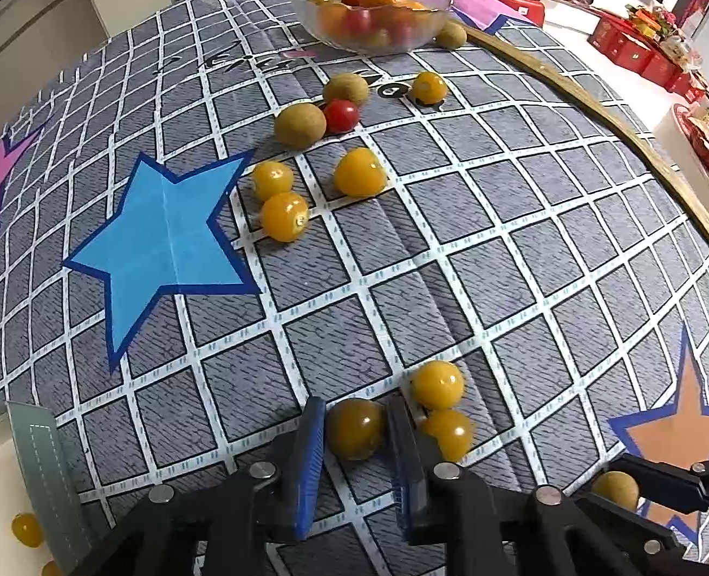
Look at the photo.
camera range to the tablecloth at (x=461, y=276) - 14 cm
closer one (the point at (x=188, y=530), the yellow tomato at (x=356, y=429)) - the point at (x=188, y=530)
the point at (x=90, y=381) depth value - 12 cm
